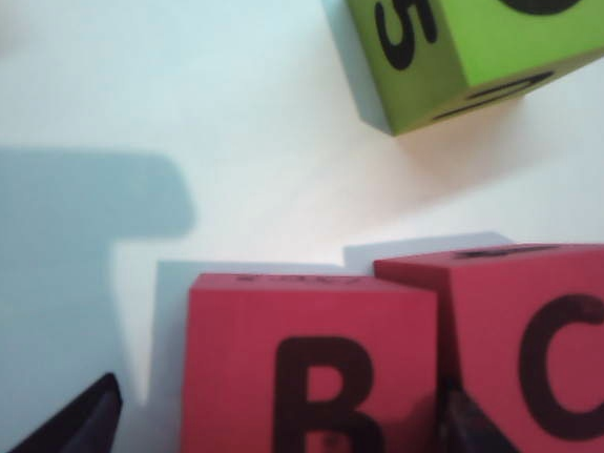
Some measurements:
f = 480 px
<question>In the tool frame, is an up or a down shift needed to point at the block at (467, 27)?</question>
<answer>Move the gripper up.</answer>
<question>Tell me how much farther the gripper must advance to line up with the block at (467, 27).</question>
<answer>4.7 cm from the fingertips.</answer>
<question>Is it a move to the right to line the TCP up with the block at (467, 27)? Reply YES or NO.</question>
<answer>YES</answer>
